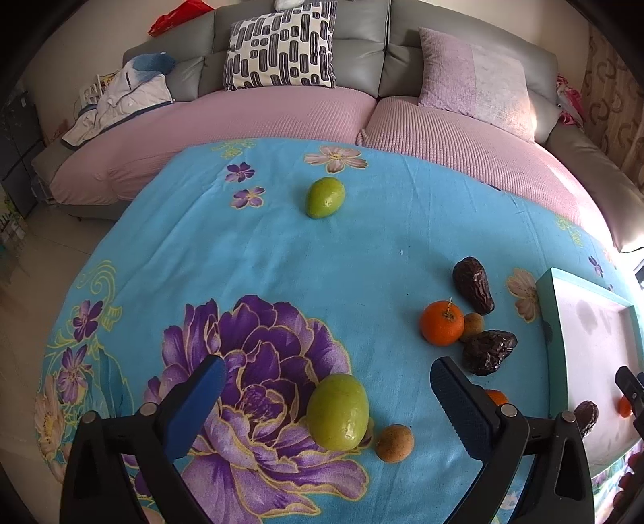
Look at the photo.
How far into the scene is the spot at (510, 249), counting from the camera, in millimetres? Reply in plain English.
I'd say 242 millimetres.
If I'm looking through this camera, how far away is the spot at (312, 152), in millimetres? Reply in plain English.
About 327 millimetres from the camera.
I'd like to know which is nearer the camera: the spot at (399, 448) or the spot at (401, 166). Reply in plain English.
The spot at (399, 448) is nearer.
